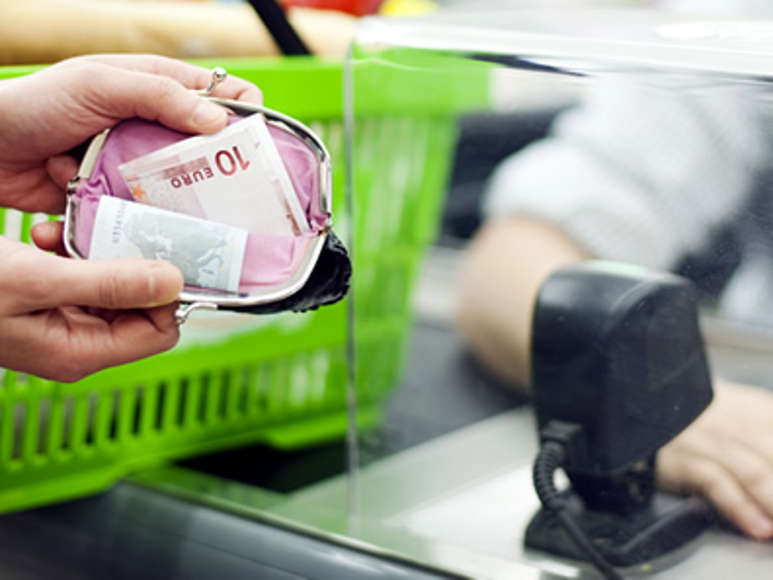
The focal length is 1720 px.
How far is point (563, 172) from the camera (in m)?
1.343
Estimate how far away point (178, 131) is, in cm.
80.8
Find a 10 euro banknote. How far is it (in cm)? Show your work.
Pixel: (223, 180)
Opposite edges: (118, 166), (295, 192)
Span in pixels = √((295 - 118)² + (192 - 166)²) = 179 px
Actual span ≈ 8.3 cm
Distance = focal length · actual span / span in pixels = 1720 · 8.3 / 179 = 79.8 cm
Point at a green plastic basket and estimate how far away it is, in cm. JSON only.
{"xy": [172, 391], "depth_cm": 110.4}
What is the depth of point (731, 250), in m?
0.953
